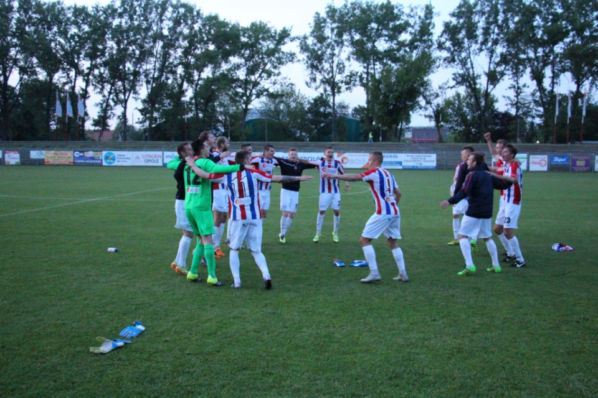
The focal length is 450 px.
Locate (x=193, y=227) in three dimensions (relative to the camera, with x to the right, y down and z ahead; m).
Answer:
(-1.66, 0.44, 7.09)

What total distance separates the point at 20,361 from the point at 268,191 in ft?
21.6

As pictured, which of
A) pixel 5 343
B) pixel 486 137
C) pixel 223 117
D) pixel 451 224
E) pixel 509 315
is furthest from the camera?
pixel 223 117

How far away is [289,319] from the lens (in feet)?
17.6

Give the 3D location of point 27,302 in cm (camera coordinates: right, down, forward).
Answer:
(-352, 134, 586)

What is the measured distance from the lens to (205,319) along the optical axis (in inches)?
211

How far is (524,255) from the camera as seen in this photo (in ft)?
29.6

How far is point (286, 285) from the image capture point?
6809mm

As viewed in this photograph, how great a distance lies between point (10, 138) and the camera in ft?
195

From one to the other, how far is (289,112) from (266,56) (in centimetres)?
1016

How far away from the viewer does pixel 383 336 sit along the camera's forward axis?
488cm

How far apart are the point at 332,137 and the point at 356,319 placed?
2254 inches

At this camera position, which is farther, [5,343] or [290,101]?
[290,101]

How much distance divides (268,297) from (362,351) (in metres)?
2.01

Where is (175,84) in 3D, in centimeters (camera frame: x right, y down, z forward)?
(-1681, -1554, 6144)

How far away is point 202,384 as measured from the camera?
153 inches

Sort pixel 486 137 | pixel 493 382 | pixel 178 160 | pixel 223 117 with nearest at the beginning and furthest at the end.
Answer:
pixel 493 382, pixel 178 160, pixel 486 137, pixel 223 117

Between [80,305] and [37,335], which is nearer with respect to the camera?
[37,335]

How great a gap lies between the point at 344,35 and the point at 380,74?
9.02 metres

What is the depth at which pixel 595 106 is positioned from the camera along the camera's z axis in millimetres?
56844

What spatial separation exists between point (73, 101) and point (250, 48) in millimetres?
25138

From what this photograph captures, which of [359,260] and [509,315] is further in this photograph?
[359,260]

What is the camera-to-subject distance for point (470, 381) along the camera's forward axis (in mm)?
3947
